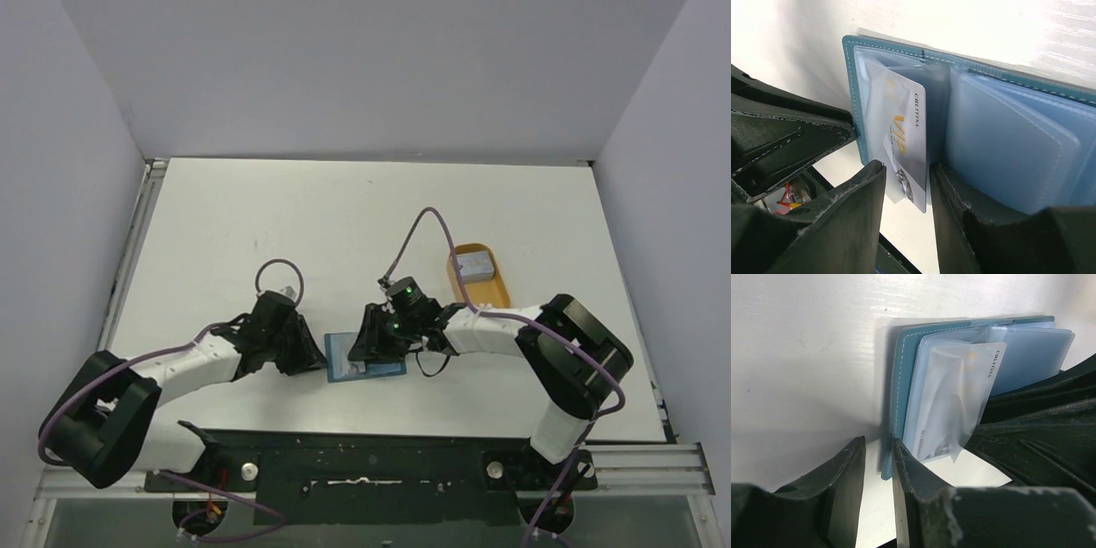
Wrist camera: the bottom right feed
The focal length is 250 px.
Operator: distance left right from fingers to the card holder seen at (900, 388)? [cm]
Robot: right 1.3
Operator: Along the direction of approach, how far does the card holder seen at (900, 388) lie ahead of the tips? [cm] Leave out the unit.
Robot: 1.9
